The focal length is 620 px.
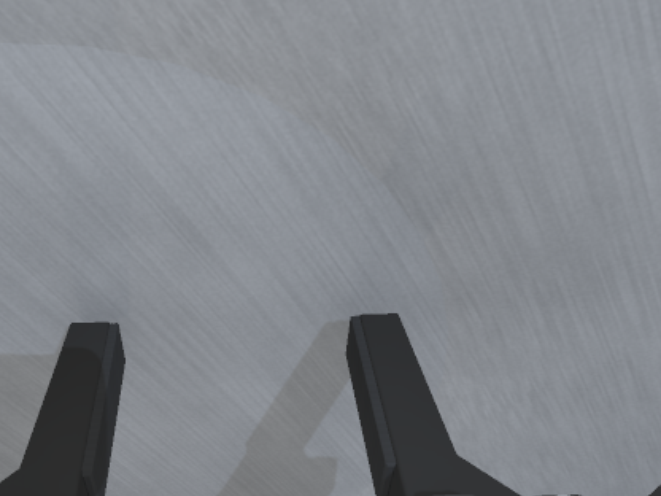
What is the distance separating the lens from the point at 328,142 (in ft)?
0.330

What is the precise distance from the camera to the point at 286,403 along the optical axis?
0.140 m

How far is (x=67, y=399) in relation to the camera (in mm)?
96

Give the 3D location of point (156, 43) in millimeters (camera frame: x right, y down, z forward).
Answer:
(-25, -29, 85)

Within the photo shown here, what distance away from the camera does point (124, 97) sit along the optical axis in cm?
9.0

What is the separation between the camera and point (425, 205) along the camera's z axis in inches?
4.35

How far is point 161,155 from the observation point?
0.097 meters

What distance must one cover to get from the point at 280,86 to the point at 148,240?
37 mm

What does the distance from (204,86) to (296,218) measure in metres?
0.029

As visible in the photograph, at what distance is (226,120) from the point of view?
0.095m

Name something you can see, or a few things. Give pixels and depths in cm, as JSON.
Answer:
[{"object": "plate", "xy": [159, 162], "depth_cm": 9.7}]

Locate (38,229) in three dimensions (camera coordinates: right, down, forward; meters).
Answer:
(-0.050, -0.003, 0.101)

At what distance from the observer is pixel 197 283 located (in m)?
0.114
